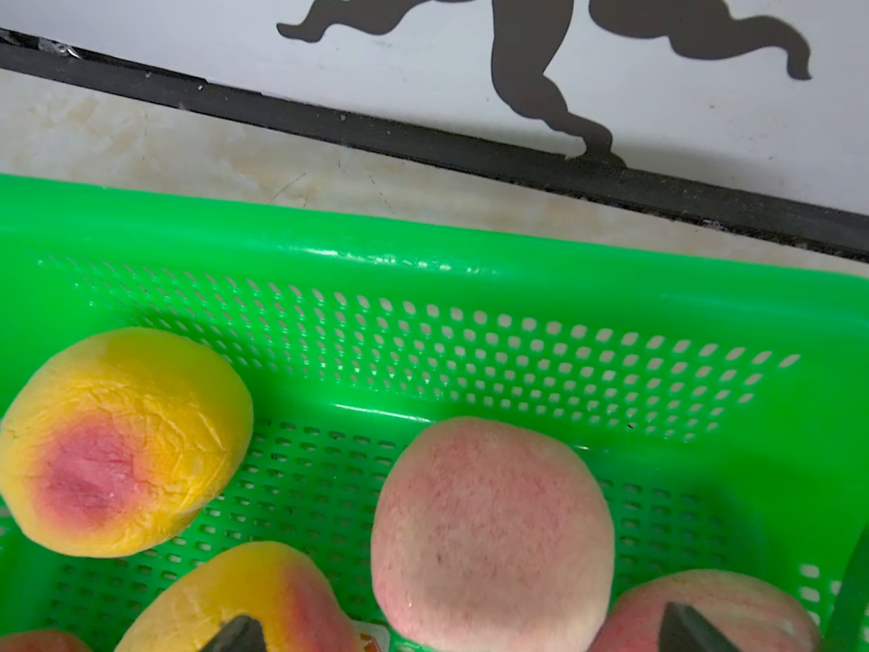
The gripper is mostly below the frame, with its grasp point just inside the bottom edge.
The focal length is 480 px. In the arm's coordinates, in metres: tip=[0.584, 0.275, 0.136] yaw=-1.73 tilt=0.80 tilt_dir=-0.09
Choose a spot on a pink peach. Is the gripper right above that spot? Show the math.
Pink peach: at (491, 544)
Where the gripper would land: (475, 614)
Error right in the image ≈ 0.005 m
Error up in the image ≈ 0.017 m
Image right, in the arm's axes = (cos(yaw), sin(yaw)) = (cos(-1.73), sin(-1.73)) = (-0.159, -0.987)
Image up, in the arm's axes = (-sin(yaw), cos(yaw)) = (0.987, -0.159)
Move = error right × image right + error up × image up = 0.005 × (-0.159, -0.987) + 0.017 × (0.987, -0.159) = (0.016, -0.008) m
Target = tip + move = (0.584, 0.275) + (0.016, -0.008) = (0.600, 0.267) m
Distance to move = √(0.016² + (-0.008)²) = 0.018 m
Lined up (within 0.02 m)? 0.018 < 0.02, so yes
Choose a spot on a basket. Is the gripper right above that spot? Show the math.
Basket: at (386, 249)
Where the gripper would land: (475, 614)
Error right in the image ≈ -0.022 m
Error up in the image ≈ 0.089 m
Image right, in the arm's axes = (cos(yaw), sin(yaw)) = (cos(-1.73), sin(-1.73)) = (-0.159, -0.987)
Image up, in the arm's axes = (-sin(yaw), cos(yaw)) = (0.987, -0.159)
Move = error right × image right + error up × image up = -0.022 × (-0.159, -0.987) + 0.089 × (0.987, -0.159) = (0.091, 0.008) m
Target = tip + move = (0.584, 0.275) + (0.091, 0.008) = (0.675, 0.283) m
Distance to move = √(0.091² + 0.008²) = 0.091 m
Lined up (within 0.02 m)? 0.091 ≥ 0.02, so no
